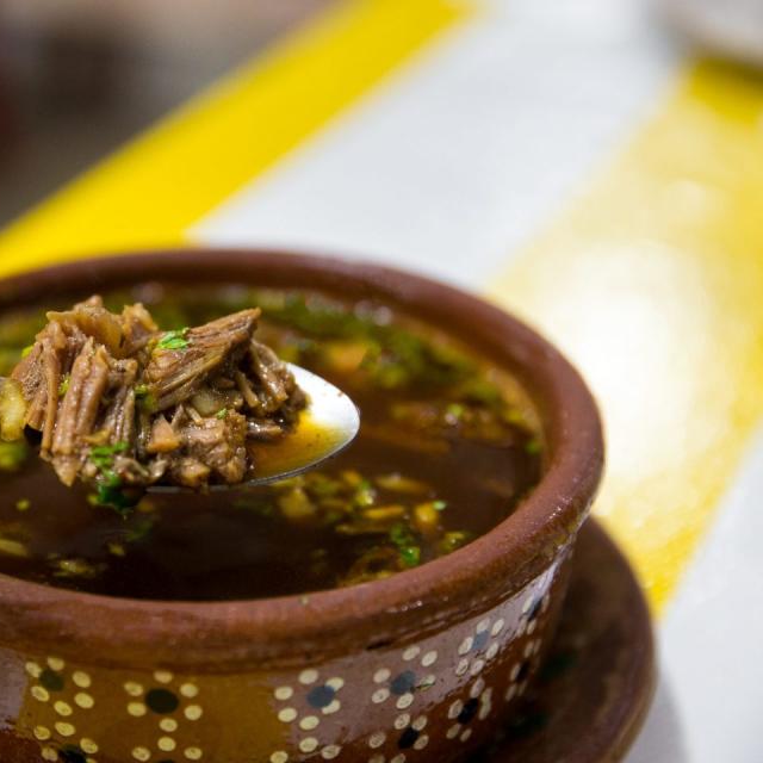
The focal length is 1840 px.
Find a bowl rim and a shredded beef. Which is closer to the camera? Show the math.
Bowl rim: pixel (242, 618), depth ≈ 29.0 cm
Shredded beef: pixel (153, 397), depth ≈ 32.6 cm
Comparison: 29.0 < 32.6
Closer: bowl rim
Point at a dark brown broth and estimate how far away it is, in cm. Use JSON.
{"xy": [236, 533], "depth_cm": 33.8}
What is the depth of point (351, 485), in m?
0.351
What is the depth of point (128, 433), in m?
0.320
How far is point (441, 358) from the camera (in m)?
0.387
